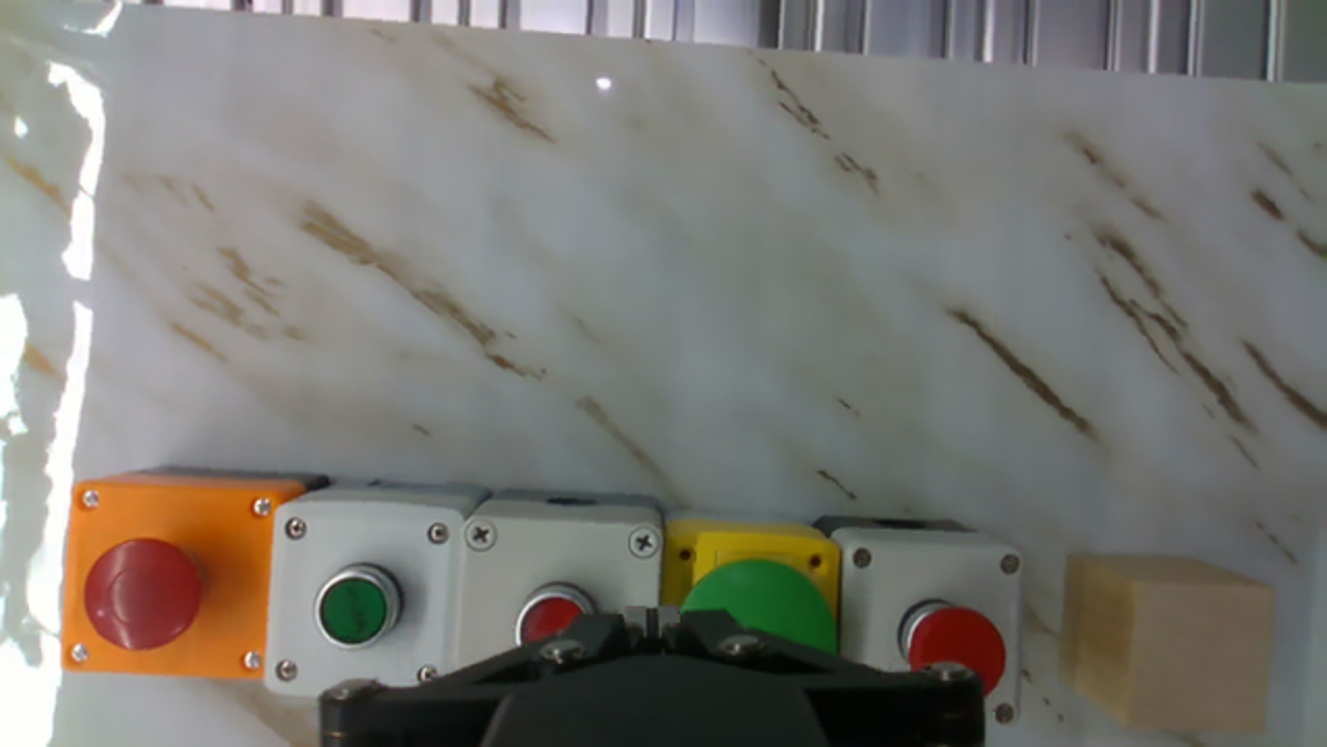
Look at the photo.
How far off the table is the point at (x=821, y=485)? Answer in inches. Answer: 0 inches
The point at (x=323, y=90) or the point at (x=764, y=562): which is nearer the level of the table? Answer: the point at (x=323, y=90)
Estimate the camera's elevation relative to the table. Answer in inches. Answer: 17 inches
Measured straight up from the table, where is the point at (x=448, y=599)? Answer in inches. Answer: 3 inches
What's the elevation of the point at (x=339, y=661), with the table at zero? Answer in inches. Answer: 3 inches
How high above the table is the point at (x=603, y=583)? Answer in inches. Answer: 3 inches
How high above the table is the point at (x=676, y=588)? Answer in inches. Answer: 3 inches
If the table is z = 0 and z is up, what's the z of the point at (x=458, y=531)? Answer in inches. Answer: 3 inches
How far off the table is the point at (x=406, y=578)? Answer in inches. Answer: 3 inches
